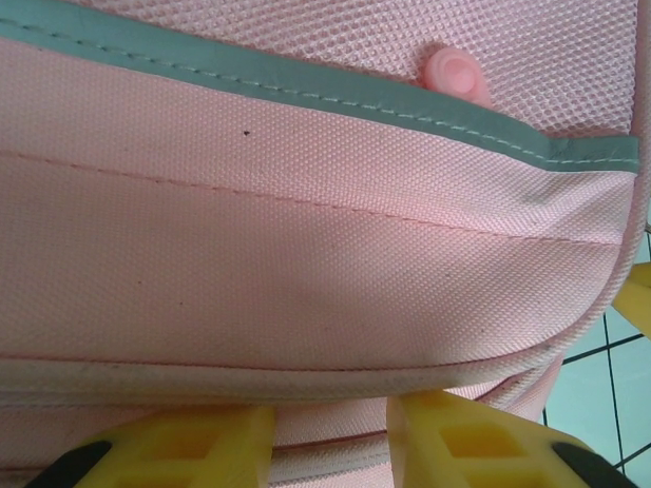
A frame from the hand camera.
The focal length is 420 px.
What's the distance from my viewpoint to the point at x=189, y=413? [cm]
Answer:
Approximately 7.4 cm.
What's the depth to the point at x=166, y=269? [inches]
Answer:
Approximately 2.8 in.
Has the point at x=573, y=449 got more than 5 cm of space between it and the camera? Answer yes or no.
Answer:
Yes.
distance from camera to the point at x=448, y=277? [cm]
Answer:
Approximately 8.5 cm.
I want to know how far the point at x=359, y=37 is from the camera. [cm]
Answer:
Approximately 8.1 cm.
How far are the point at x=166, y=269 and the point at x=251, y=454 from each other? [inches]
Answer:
Approximately 1.3 in.
